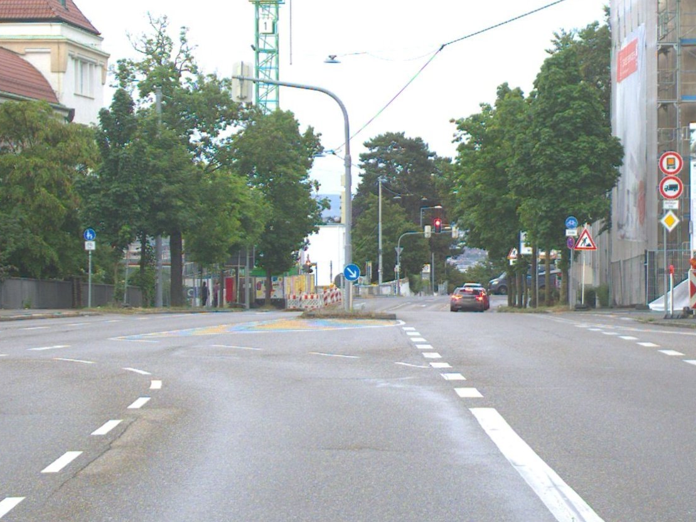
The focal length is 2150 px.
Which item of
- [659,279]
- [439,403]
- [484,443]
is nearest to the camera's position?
[484,443]

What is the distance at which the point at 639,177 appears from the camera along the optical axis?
77076 millimetres

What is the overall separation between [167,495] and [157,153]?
215 feet

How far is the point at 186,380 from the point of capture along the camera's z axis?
2467 centimetres

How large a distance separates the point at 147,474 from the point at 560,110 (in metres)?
63.1

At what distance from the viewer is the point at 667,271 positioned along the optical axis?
72319 millimetres

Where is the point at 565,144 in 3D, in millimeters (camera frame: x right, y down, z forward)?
(7658, -4074, 75519)

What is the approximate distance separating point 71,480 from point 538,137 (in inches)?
2529

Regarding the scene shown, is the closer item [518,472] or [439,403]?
[518,472]

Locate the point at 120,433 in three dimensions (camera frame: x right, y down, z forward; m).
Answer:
(-1.86, 1.40, 17.62)

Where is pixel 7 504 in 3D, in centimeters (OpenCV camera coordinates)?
(-202, 144, 1281)

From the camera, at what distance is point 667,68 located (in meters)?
77.1

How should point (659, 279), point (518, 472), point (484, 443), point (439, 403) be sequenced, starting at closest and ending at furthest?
point (518, 472)
point (484, 443)
point (439, 403)
point (659, 279)

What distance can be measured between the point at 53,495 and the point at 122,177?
65842 millimetres

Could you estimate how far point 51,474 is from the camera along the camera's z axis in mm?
14522

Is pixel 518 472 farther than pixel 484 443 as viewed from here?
No

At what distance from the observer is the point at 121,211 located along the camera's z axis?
78.0 m

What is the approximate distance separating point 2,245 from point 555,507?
56.9m

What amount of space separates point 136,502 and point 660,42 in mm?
67116

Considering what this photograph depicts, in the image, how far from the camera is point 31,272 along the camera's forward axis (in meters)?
74.1

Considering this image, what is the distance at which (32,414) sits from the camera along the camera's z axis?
20125 millimetres

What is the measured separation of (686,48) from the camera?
77.7m
